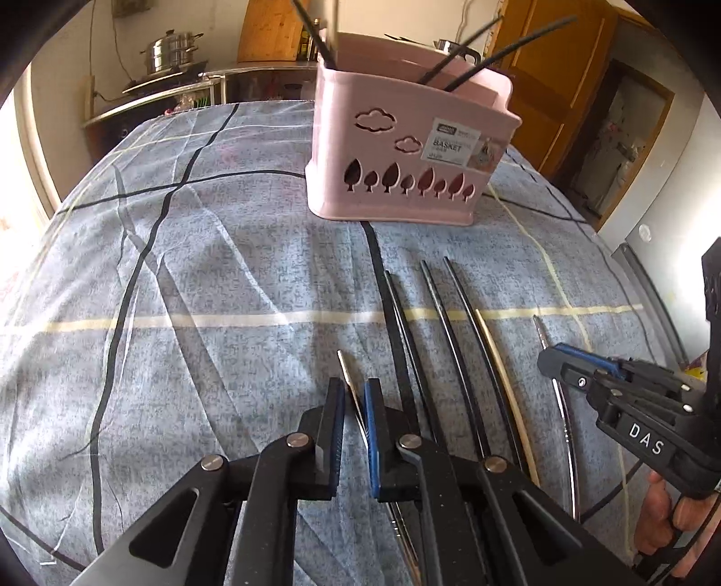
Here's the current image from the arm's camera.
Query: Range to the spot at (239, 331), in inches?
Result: About 5 inches
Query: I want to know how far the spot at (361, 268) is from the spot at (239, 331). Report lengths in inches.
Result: About 3 inches
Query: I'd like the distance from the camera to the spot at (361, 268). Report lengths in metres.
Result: About 0.17 metres
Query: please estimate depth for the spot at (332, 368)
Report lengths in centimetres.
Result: About 13 centimetres
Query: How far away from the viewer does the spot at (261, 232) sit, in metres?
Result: About 0.17 metres
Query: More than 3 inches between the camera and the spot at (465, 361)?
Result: Yes
